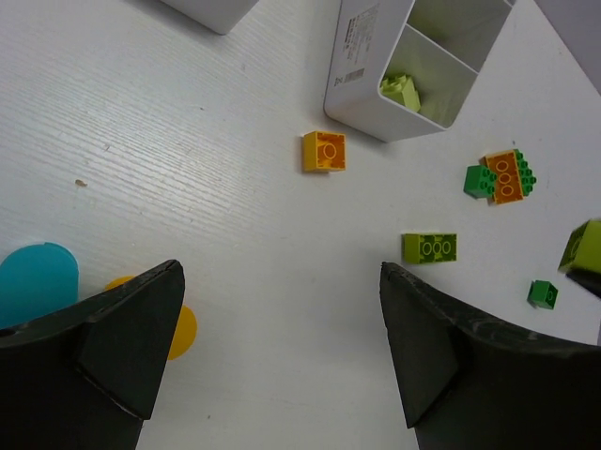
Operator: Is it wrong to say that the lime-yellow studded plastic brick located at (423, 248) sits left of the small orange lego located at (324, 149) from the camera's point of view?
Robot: yes
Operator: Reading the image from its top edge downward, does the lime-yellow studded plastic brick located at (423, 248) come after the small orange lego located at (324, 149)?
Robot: yes
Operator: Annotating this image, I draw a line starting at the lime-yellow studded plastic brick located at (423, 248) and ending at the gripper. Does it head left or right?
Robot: left
